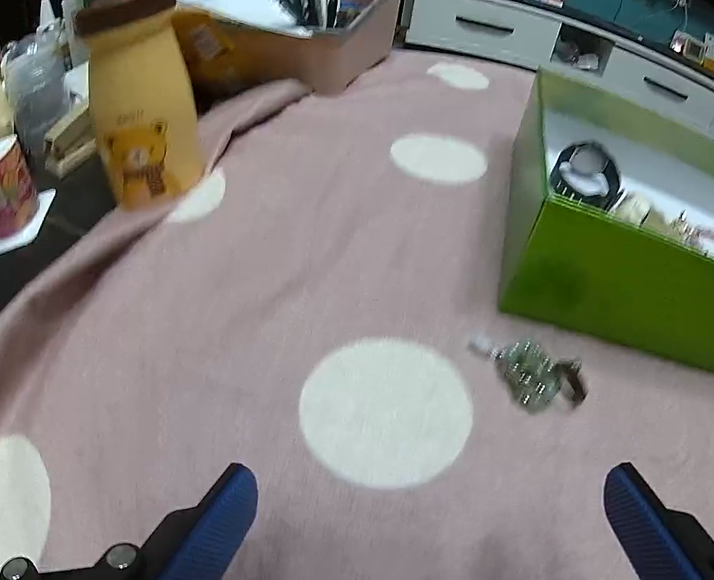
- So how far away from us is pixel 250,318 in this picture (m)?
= 0.205
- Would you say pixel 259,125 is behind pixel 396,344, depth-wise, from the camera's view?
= yep
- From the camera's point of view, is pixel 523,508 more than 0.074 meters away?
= yep
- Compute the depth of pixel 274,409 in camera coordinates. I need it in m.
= 0.174
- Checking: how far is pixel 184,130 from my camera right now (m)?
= 0.252
